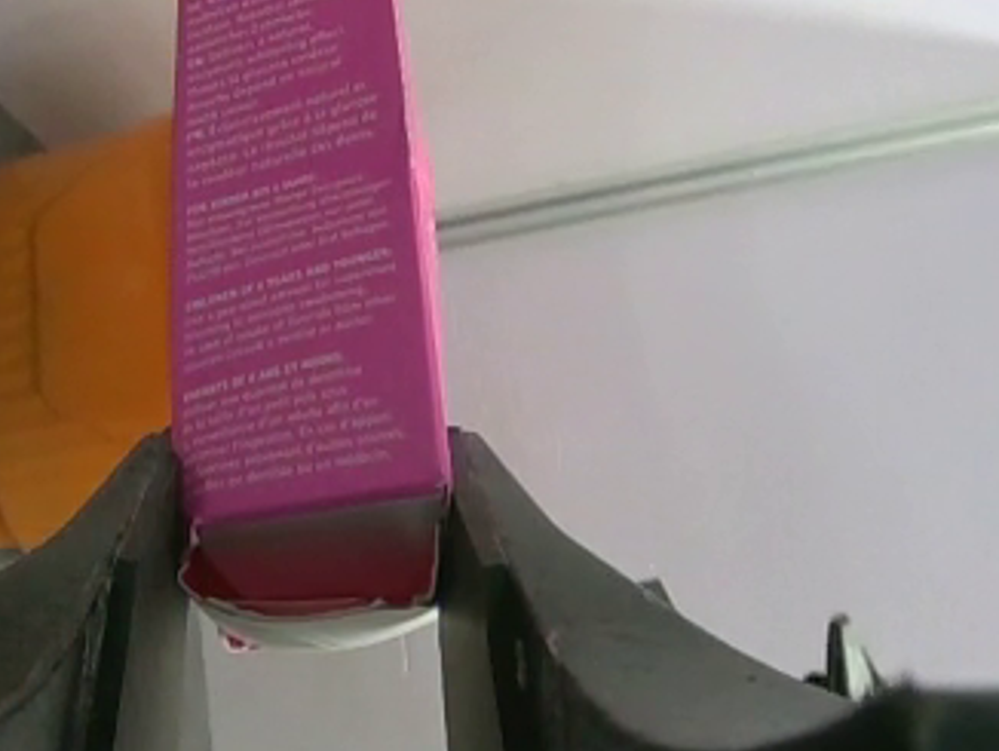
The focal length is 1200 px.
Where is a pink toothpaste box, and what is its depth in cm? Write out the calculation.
Position in the image: (298, 90)
Endpoints: (177, 146), (419, 134)
Apparent span = √((419 − 177)² + (146 − 134)²) = 242 px
Actual span ≈ 3.2 cm
Distance from the camera = focal length × actual span ÷ apparent span = 1200 × 3.2 ÷ 242 = 15.9 cm
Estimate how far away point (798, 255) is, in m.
1.05
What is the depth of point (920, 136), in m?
1.05
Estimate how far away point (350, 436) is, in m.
0.13
